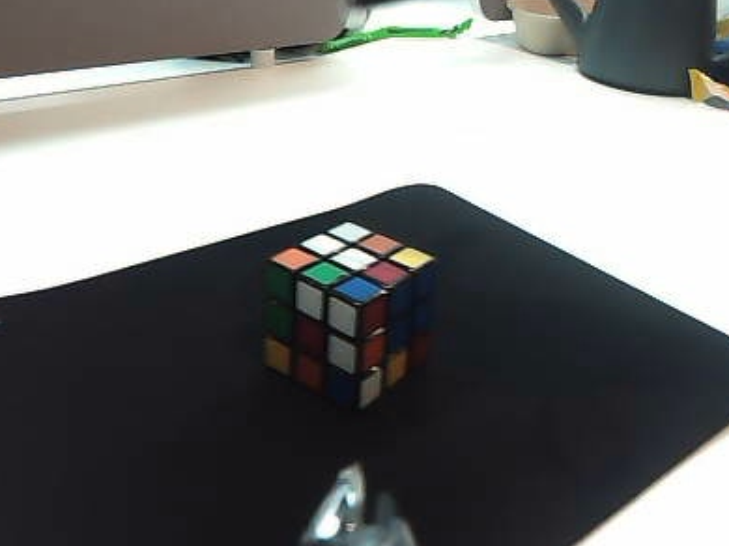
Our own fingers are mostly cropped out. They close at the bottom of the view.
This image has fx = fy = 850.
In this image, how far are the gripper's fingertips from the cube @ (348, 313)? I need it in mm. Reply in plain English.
The cube @ (348, 313) is located 274 mm from the end effector's fingertips.
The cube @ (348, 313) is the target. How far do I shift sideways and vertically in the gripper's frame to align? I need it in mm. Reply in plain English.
To line the gripper up with the cube @ (348, 313) in its own frame, it should move 33 mm to the left and 145 mm down.
